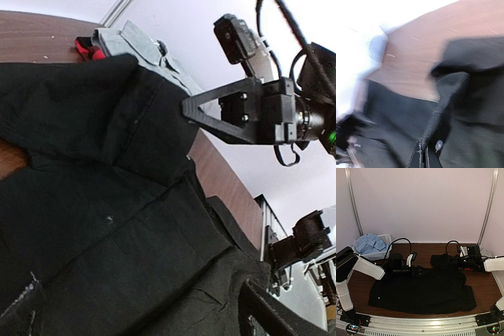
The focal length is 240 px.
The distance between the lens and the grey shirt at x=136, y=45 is 0.418 m.
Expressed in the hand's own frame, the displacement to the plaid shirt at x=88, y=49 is 0.101 m to the left, 0.141 m up and 0.393 m forward.
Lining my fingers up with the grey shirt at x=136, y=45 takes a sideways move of 0.010 m to the left.
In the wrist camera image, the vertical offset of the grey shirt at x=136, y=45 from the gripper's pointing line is 0.148 m up.
